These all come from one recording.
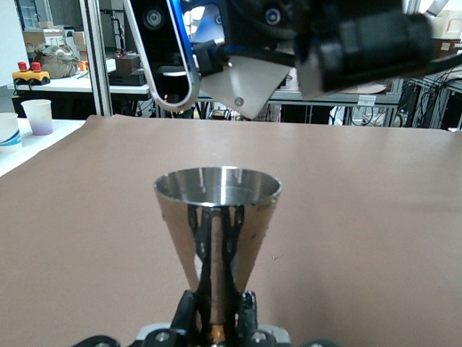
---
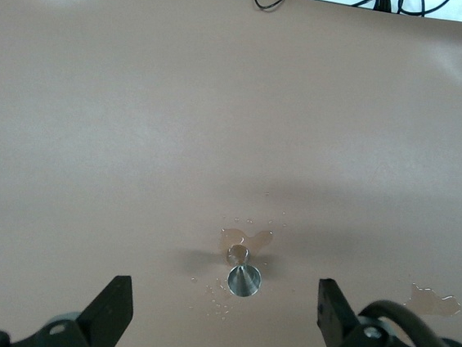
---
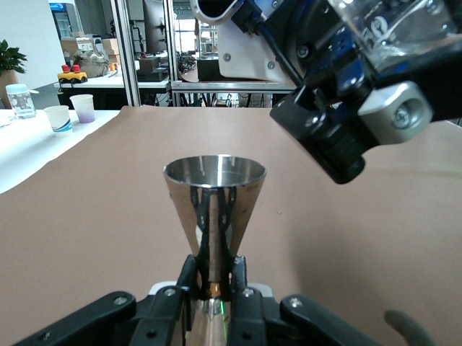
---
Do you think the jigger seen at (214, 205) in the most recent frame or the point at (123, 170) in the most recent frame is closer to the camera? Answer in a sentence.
That's the jigger seen at (214, 205) in the most recent frame.
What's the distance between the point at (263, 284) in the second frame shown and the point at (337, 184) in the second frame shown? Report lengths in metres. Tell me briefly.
About 0.223 m apart.
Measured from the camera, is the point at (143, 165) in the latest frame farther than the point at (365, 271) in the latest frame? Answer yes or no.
yes
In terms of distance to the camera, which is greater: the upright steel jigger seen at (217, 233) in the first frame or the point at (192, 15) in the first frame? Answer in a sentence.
The point at (192, 15) in the first frame is the farther one.
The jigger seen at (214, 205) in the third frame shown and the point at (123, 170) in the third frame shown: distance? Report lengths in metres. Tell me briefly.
Looks like 0.586 m.
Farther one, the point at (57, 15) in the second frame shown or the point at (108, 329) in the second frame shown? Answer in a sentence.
It's the point at (57, 15) in the second frame shown.
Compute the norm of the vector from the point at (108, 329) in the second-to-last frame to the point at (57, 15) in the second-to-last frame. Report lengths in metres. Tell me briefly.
Looks like 0.572 m.
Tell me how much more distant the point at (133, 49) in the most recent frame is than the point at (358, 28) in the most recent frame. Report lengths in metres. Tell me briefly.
by 0.877 m
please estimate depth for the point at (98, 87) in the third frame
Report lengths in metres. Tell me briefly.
Maybe 1.655 m.
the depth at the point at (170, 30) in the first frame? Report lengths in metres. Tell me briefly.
Roughly 0.195 m.
